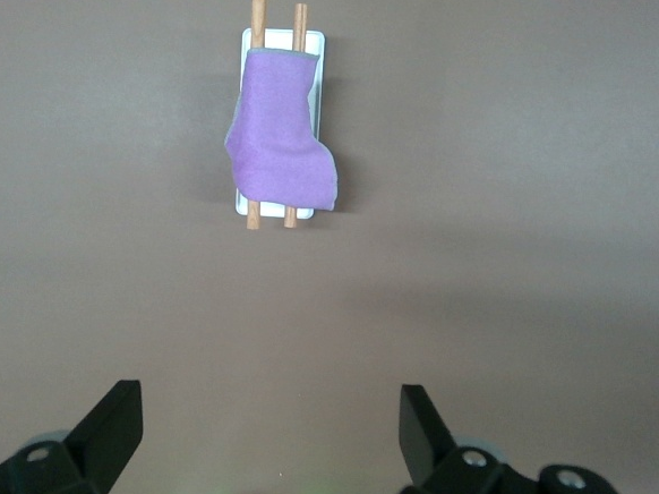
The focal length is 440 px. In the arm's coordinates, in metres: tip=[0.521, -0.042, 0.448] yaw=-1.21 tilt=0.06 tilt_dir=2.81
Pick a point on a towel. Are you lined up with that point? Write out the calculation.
Towel: pixel (279, 150)
Where the gripper would land: (306, 242)
Error right in the image ≈ -0.024 m
Error up in the image ≈ 0.118 m
Image right, in the arm's axes = (cos(yaw), sin(yaw)) = (cos(-1.21), sin(-1.21)) = (0.353, -0.936)
Image up, in the arm's axes = (-sin(yaw), cos(yaw)) = (0.936, 0.353)
Move = error right × image right + error up × image up = -0.024 × (0.353, -0.936) + 0.118 × (0.936, 0.353) = (0.102, 0.064) m
Goal = tip + move = (0.521, -0.042) + (0.102, 0.064) = (0.623, 0.022) m
Distance to move = √(0.102² + 0.064²) = 0.120 m
Lined up (within 0.02 m)? 0.120 ≥ 0.02, so no
